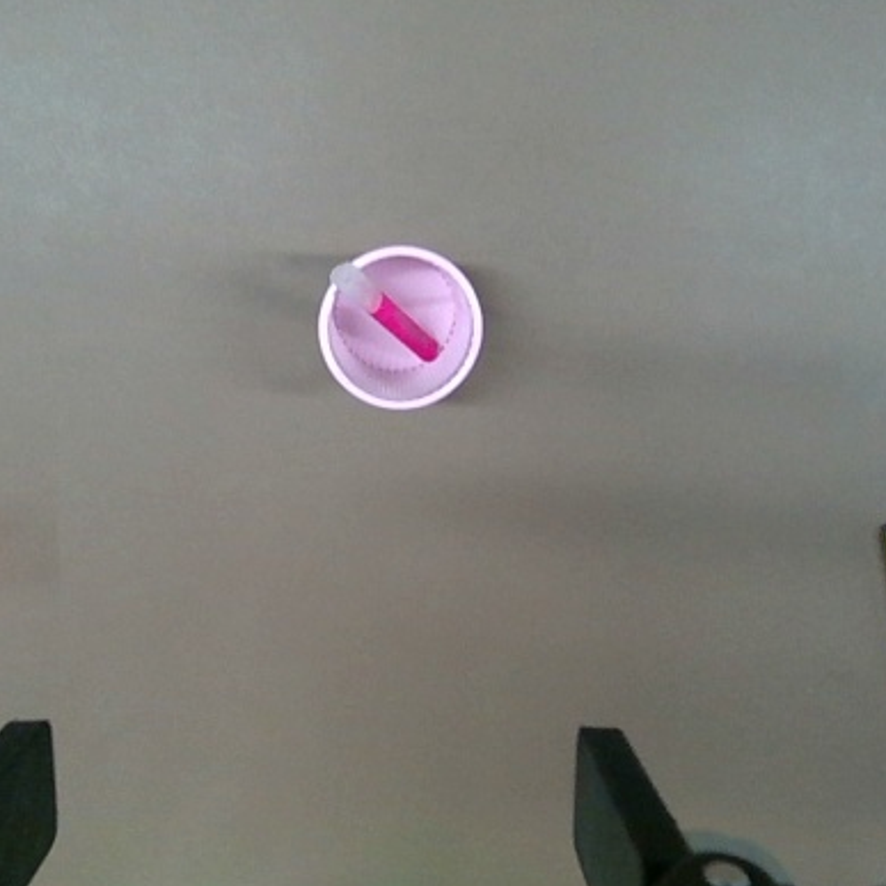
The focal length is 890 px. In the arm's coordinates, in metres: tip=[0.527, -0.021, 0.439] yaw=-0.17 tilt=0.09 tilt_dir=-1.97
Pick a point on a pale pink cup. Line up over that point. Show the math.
Pale pink cup: pixel (433, 383)
Where the gripper would land: (368, 424)
Error right in the image: about 0.041 m
Error up in the image: about 0.035 m
Image right, in the arm's axes = (cos(yaw), sin(yaw)) = (cos(-0.17), sin(-0.17)) = (0.986, -0.169)
Image up, in the arm's axes = (-sin(yaw), cos(yaw)) = (0.169, 0.986)
Move = error right * image right + error up * image up = 0.041 * (0.986, -0.169) + 0.035 * (0.169, 0.986) = (0.046, 0.028) m
Target = tip + move = (0.527, -0.021) + (0.046, 0.028) = (0.573, 0.007) m
Distance to move = sqrt(0.046^2 + 0.028^2) = 0.054 m
Lined up to begin with (within 0.02 m)? 0.054 >= 0.02, so no
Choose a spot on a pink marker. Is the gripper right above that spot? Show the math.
Pink marker: pixel (346, 275)
Where the gripper would land: (368, 424)
Error right in the image: about -0.007 m
Error up in the image: about 0.097 m
Image right, in the arm's axes = (cos(yaw), sin(yaw)) = (cos(-0.17), sin(-0.17)) = (0.986, -0.169)
Image up, in the arm's axes = (-sin(yaw), cos(yaw)) = (0.169, 0.986)
Move = error right * image right + error up * image up = -0.007 * (0.986, -0.169) + 0.097 * (0.169, 0.986) = (0.009, 0.097) m
Target = tip + move = (0.527, -0.021) + (0.009, 0.097) = (0.536, 0.076) m
Distance to move = sqrt(0.009^2 + 0.097^2) = 0.097 m
Lined up (within 0.02 m)? 0.097 >= 0.02, so no
